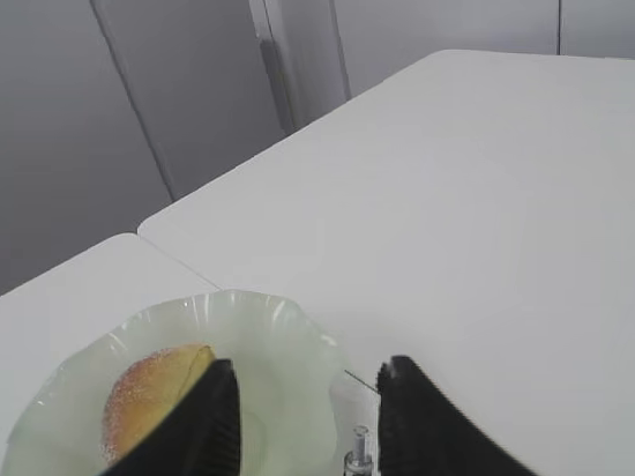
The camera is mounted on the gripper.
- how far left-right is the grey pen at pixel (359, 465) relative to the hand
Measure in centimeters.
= 2.2 to the right
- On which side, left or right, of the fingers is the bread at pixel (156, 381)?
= left
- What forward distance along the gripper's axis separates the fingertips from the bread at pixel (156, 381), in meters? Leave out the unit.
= 0.210
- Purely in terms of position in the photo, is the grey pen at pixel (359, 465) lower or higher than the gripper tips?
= lower
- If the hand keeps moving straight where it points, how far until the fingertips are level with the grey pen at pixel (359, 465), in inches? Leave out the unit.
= 2.7
